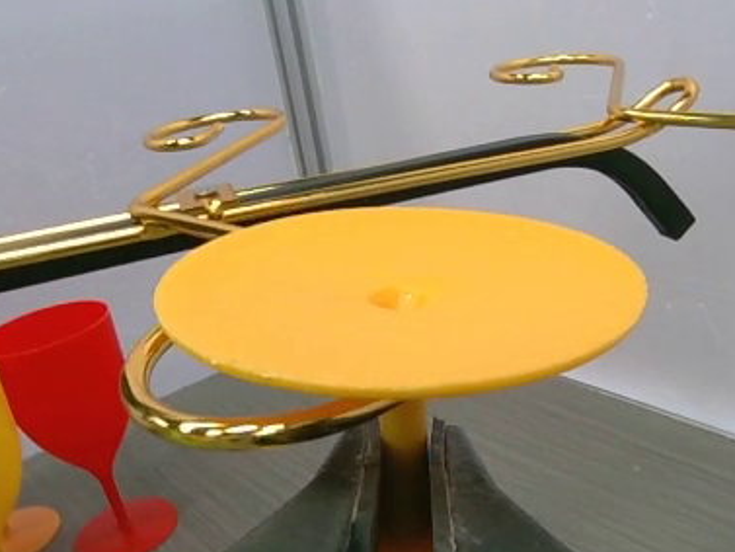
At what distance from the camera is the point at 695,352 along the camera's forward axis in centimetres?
56.5

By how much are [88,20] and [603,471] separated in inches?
23.09

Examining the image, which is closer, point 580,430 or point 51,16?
point 580,430

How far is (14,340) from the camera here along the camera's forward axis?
0.519 m

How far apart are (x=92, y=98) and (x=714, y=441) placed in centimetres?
60.9

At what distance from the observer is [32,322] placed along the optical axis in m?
0.531

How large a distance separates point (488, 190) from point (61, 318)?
1.210 feet

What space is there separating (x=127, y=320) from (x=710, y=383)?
55.3 centimetres

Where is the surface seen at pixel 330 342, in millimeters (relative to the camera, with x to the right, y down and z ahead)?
(-5, 9, 102)

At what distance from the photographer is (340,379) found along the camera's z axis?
0.091 m

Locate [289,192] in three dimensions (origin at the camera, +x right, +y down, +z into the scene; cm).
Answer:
(-2.1, -2.3, 21.9)

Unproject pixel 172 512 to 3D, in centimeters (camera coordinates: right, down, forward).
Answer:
(-14.5, 17.6, 56.5)

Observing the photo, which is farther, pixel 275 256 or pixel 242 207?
pixel 242 207

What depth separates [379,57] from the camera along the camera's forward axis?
2.462ft

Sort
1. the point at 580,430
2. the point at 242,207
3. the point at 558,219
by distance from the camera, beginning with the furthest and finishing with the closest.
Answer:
the point at 558,219 → the point at 580,430 → the point at 242,207

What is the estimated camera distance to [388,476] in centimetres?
11.7

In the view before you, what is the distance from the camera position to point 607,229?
60.0cm

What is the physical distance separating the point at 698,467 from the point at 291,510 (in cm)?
48.3

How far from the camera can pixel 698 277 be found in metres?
0.547

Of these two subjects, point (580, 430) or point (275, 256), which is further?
point (580, 430)

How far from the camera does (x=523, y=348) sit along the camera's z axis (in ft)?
0.318

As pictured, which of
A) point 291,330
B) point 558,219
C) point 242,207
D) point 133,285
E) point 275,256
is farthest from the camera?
point 133,285

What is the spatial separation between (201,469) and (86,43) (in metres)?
0.396
